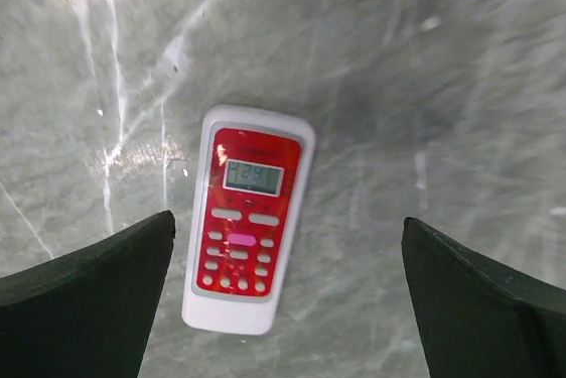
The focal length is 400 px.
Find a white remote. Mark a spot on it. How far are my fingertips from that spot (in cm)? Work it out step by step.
Where the fingertips would meet: at (287, 223), depth ≈ 14.9 cm
White remote: at (256, 153), depth ≈ 18.8 cm
Forward = object depth - fingertip depth = 18.8 - 14.9 = 3.9 cm
Right of the fingertips ≈ -1.6 cm
Down from the fingertips ≈ -2.9 cm
Straight-line distance = √(forward² + right² + down²) = √(3.9² + (-1.6)² + (-2.9)²) = 5.1 cm
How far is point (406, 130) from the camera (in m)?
0.21
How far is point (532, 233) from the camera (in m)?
0.24
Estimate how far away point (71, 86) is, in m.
0.18
